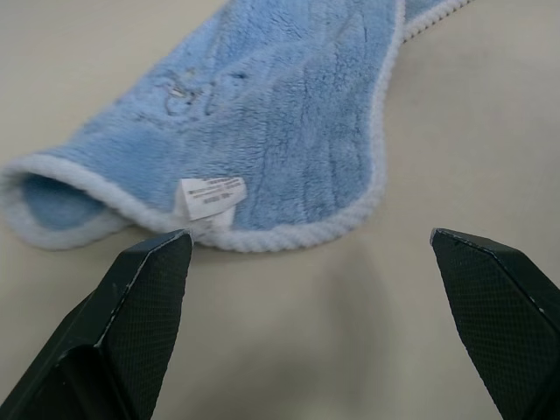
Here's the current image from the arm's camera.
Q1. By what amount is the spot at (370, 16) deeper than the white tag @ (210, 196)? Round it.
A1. 7 centimeters

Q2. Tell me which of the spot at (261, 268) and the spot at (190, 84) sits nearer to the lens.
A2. the spot at (261, 268)

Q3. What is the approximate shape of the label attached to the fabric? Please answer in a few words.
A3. Roughly rectangular.

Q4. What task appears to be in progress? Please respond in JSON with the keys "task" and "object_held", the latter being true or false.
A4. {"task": "possibly approaching a cloth to grasp or manipulate it", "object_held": false}

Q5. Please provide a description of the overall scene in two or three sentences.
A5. A soft, blue piece of fabric with a pale edging lies on a plain, light-coloured surface, with part of it folded over at the left. A small white label is attached near its lower edge. Two dark gripper fingers extend into view from the lower left and lower right.

